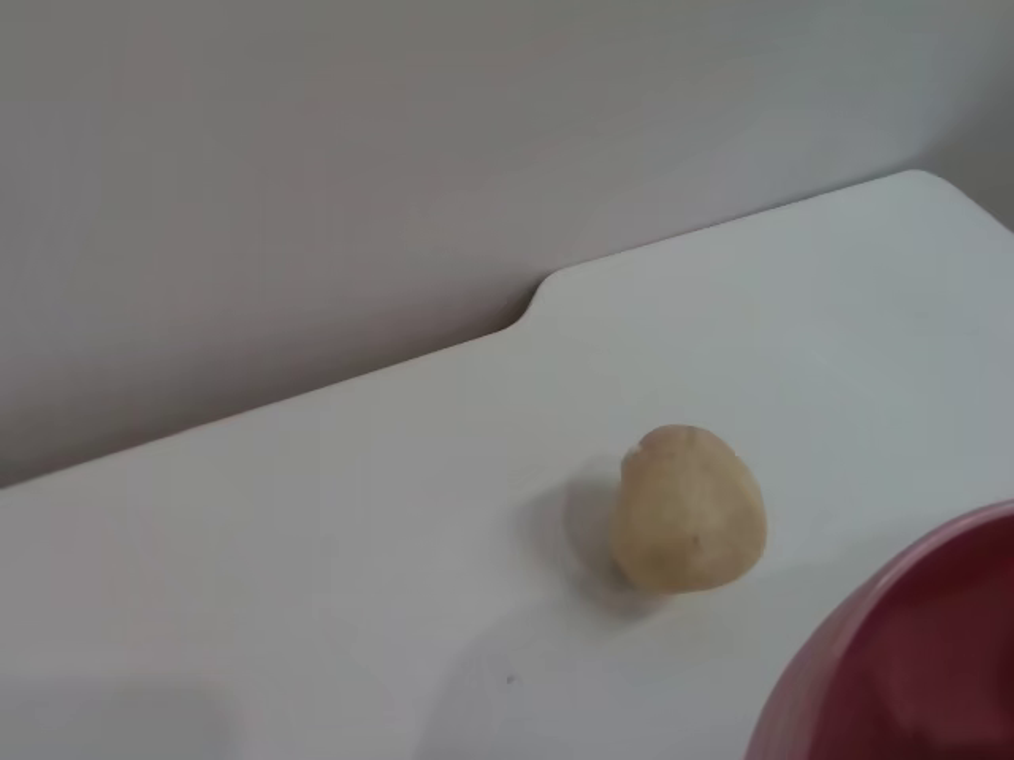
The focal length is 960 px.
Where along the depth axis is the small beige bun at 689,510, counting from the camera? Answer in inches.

13.2

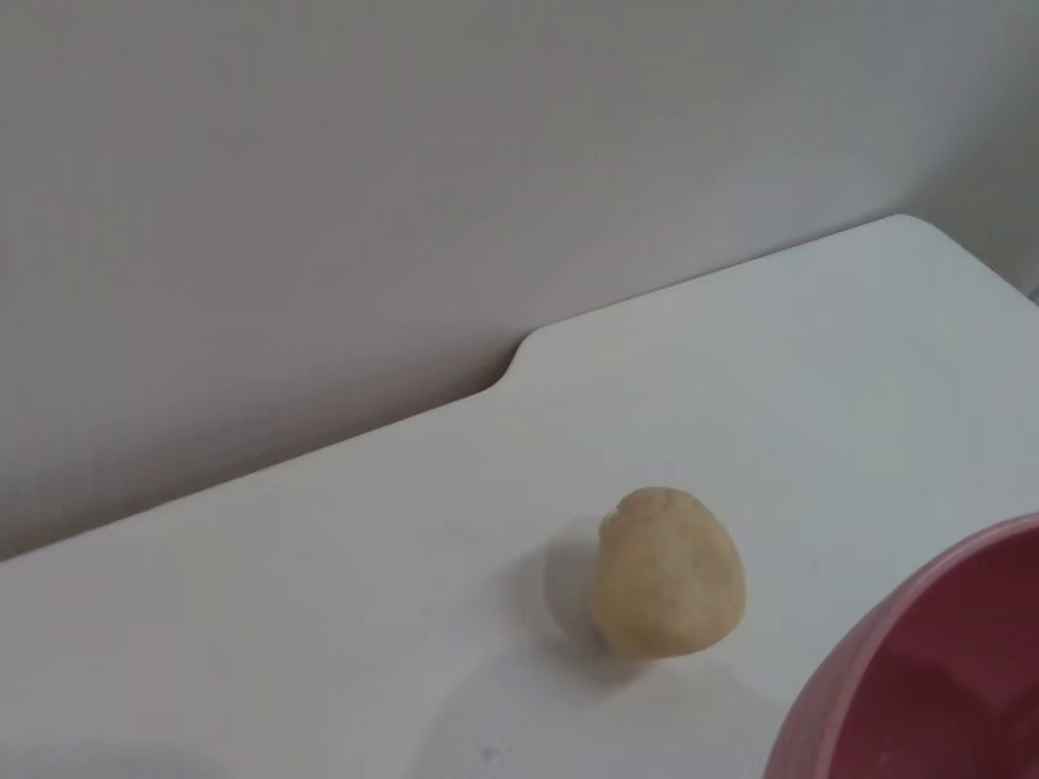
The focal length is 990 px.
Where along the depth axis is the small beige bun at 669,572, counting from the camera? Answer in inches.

13.4

